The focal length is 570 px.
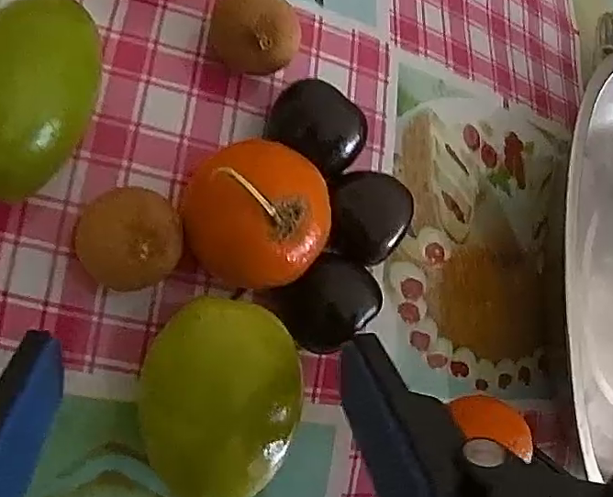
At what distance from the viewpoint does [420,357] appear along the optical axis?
184 millimetres

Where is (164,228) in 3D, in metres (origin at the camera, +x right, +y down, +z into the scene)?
(-0.032, -0.004, 0.126)

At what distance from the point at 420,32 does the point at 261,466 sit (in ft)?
0.535

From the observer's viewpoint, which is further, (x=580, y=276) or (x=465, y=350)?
(x=580, y=276)

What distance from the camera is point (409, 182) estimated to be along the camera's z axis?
0.190 m

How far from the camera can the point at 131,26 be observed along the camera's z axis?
0.149 metres

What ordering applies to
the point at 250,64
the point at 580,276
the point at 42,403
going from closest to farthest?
1. the point at 42,403
2. the point at 250,64
3. the point at 580,276

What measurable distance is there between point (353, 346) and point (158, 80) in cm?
9.2

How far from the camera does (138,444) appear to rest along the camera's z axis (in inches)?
5.39

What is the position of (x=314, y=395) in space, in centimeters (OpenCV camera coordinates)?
(0.3, 4.4, 16.4)

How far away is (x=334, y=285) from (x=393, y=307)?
0.128 ft

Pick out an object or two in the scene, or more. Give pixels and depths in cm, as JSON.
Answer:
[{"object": "green mango", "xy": [220, 403], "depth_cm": 11.7}]

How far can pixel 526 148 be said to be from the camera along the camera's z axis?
224 mm

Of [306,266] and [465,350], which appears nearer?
[306,266]

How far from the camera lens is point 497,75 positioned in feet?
0.729

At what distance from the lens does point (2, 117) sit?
0.333 ft

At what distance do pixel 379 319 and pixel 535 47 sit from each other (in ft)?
0.516

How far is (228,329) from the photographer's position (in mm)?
121
